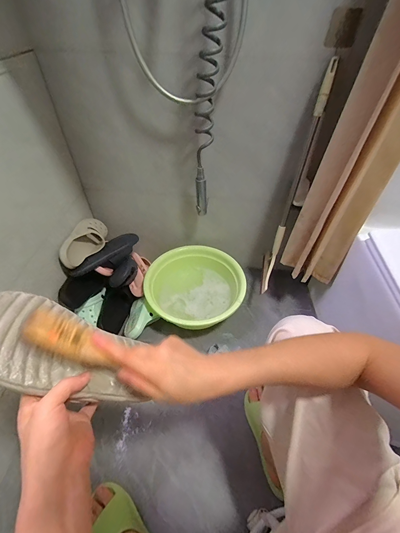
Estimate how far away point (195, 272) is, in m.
0.878
